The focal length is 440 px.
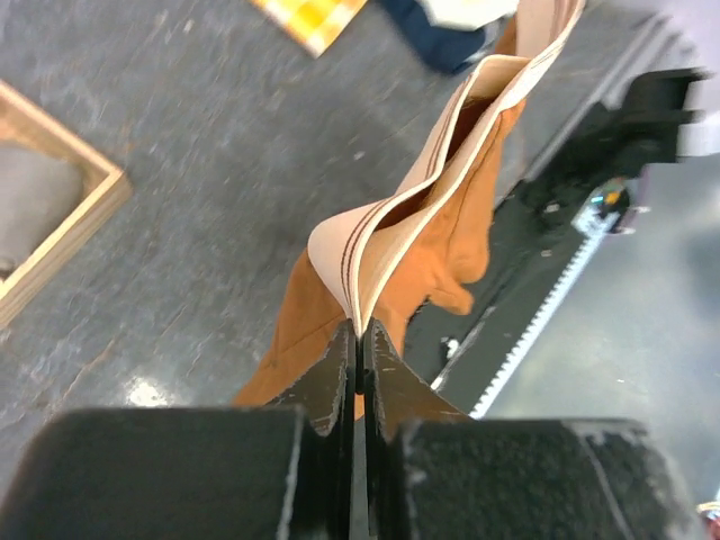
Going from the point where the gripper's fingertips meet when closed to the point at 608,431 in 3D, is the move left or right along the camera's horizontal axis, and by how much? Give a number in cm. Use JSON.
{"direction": "right", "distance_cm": 2.0}

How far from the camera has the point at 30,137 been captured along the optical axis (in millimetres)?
354

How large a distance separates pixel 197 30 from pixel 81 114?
0.436 ft

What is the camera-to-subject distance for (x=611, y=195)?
1.840ft

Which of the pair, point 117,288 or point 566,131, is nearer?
point 117,288

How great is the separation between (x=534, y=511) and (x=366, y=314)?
102 mm

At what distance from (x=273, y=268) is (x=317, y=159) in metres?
0.12

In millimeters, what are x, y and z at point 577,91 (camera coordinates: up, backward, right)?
(234, -566, 274)

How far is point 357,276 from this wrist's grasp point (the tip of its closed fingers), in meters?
0.02

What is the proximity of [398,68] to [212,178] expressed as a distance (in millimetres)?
239

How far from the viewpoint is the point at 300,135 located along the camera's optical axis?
439 mm

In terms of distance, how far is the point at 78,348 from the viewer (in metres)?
0.36

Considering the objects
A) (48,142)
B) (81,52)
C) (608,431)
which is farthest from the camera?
(81,52)

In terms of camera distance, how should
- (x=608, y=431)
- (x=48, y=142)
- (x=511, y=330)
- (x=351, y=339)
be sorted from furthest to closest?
1. (x=511, y=330)
2. (x=48, y=142)
3. (x=351, y=339)
4. (x=608, y=431)

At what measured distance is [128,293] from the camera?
1.227 feet

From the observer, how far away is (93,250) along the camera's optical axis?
0.37 meters

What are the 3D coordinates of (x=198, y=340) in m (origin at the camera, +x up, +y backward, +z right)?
(-0.060, -0.388, -0.148)

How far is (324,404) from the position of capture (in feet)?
0.26

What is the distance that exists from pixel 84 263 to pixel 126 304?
0.155ft

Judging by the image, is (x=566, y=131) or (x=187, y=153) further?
(x=566, y=131)

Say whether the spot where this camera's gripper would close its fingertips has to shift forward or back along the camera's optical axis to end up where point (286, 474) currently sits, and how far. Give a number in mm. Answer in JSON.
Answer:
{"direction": "back", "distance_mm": 116}

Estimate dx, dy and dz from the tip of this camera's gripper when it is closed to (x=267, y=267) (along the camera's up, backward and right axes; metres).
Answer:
(0.023, -0.265, -0.091)

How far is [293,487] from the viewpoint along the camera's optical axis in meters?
0.04

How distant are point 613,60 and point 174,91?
562 mm

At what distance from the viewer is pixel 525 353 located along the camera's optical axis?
49.2cm

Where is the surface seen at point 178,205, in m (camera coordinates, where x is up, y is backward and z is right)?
(0.060, -0.395, -0.169)

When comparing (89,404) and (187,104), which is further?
(187,104)
